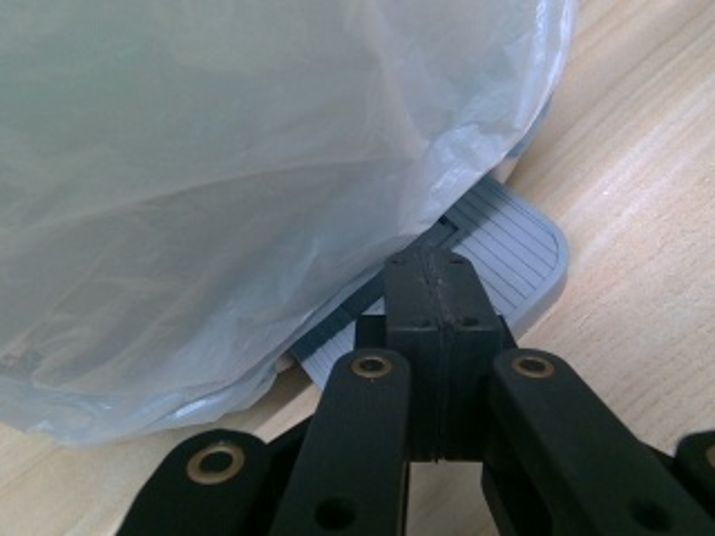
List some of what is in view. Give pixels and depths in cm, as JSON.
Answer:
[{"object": "pale plastic bag", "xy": [191, 168], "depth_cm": 6.6}]

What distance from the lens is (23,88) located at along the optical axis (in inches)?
1.94

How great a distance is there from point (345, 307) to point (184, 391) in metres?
0.04

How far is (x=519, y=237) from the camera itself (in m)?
0.12

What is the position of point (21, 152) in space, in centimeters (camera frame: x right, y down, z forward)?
(-3.6, -1.2, 5.4)

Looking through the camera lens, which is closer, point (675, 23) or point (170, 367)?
point (170, 367)

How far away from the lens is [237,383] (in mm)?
111

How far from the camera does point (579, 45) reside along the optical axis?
16.1 centimetres

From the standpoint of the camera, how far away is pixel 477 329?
0.07 metres

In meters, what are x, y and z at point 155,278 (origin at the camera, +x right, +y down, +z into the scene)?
(-0.035, 0.002, 0.085)

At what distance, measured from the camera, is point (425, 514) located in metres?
0.10

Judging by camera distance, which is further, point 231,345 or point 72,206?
point 231,345

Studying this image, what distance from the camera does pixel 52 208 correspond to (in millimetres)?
62

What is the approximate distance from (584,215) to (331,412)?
0.317 feet

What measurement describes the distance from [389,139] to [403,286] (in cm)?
2.6

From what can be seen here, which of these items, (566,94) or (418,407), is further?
(566,94)

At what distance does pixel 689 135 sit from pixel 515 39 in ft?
0.23

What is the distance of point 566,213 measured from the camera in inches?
5.05
